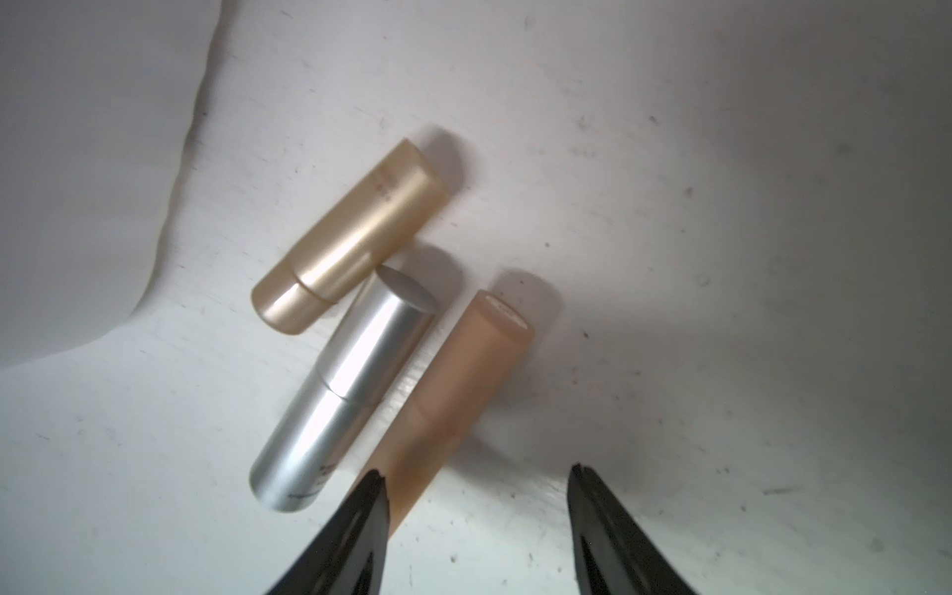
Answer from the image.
(1) Lining up with the silver tube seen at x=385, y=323 — what's the left/right and up/down move for the gripper, in m?
Solution: left by 0.026 metres / up by 0.040 metres
(2) From the fingertips, how far forward (along the gripper axis) is the silver tube, in m?
Solution: roughly 0.016 metres
